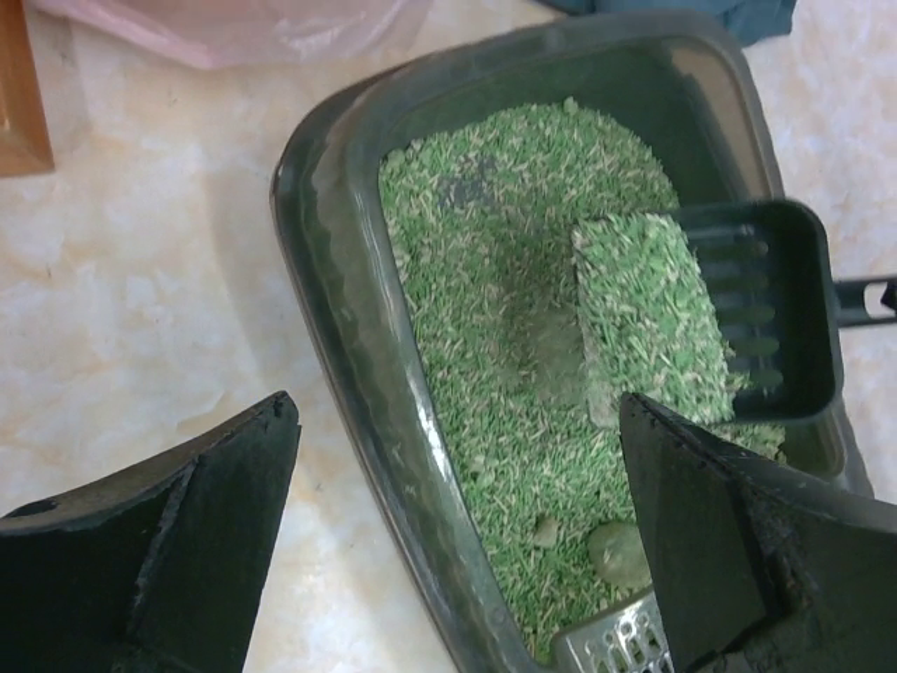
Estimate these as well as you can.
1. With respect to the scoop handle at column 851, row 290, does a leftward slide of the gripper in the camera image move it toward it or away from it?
Away from it.
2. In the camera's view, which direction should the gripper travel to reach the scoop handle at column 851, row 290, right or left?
Right.
